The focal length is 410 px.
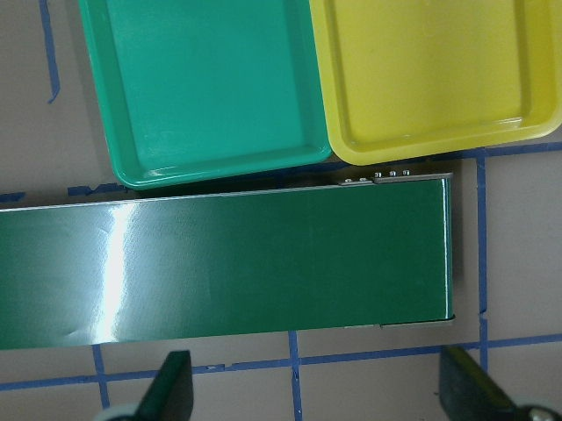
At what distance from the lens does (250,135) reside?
1.538 feet

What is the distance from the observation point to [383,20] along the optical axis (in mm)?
451

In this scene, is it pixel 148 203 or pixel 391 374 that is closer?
pixel 148 203

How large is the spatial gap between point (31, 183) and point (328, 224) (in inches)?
13.89

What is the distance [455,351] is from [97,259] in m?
0.375

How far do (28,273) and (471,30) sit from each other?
1.780 ft

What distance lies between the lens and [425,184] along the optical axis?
1.333 ft

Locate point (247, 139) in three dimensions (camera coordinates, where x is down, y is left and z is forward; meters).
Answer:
(-0.082, 0.041, 0.470)

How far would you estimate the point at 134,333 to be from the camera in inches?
16.92

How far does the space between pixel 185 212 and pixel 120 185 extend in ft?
0.390

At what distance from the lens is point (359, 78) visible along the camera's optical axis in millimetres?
460

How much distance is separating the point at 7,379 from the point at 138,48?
443mm

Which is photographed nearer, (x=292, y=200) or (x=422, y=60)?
(x=292, y=200)

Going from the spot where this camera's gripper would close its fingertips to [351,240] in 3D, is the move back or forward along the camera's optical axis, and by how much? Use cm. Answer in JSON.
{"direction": "forward", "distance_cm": 25.4}

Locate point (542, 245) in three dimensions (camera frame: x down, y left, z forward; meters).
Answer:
(0.042, -0.311, 0.488)

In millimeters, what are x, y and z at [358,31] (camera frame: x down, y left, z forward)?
(-199, -84, 452)

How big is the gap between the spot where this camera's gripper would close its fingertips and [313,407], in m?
0.408

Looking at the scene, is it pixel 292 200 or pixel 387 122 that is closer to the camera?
pixel 292 200

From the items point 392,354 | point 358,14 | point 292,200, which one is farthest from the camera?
point 392,354

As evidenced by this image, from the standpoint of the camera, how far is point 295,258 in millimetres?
417

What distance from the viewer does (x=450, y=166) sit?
1.557ft

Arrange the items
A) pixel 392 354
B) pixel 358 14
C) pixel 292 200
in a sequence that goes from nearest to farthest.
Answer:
pixel 292 200 → pixel 358 14 → pixel 392 354

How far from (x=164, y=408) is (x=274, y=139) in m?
0.382

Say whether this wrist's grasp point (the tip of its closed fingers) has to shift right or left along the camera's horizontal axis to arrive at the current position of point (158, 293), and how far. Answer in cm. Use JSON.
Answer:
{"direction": "left", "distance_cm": 14.1}

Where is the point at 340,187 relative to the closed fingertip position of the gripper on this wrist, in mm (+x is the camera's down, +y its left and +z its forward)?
(-81, -45, 247)

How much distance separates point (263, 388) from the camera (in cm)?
51.5

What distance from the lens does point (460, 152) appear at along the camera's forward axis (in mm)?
472
